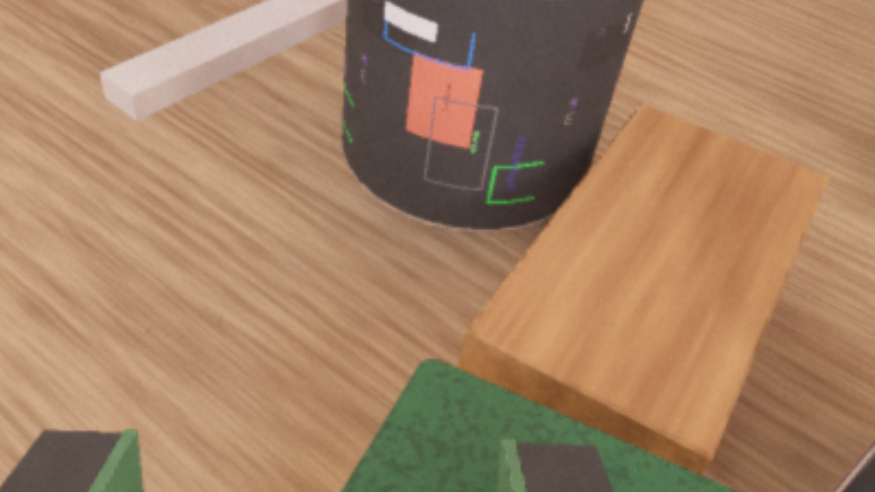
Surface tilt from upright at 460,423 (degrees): 90°
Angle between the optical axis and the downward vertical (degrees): 46°
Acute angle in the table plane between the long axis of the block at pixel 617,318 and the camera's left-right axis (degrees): 60°
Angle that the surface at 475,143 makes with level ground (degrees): 90°
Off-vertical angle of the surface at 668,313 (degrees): 90°
